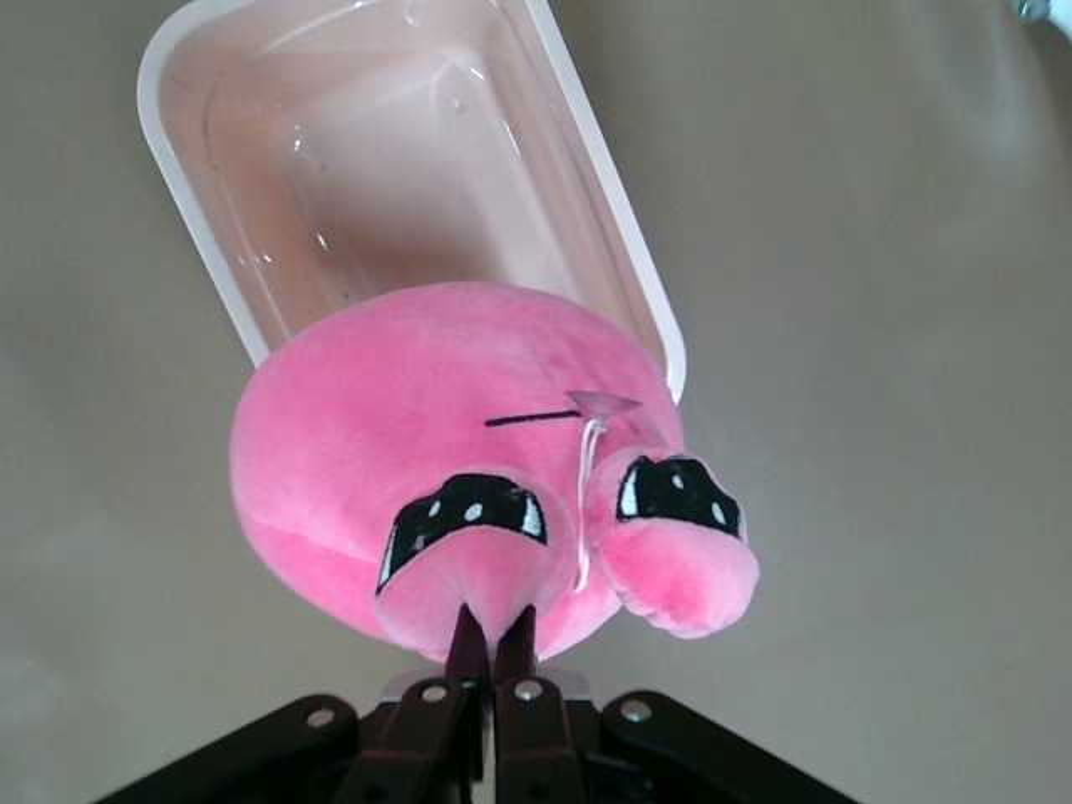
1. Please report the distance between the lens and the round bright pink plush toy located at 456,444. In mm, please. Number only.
210
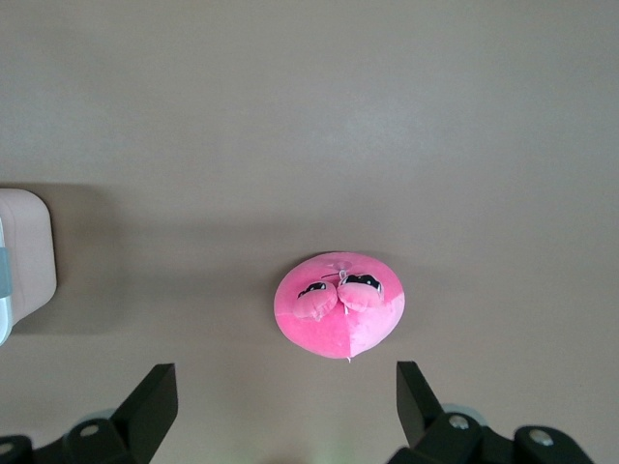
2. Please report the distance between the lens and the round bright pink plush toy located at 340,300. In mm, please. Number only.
459
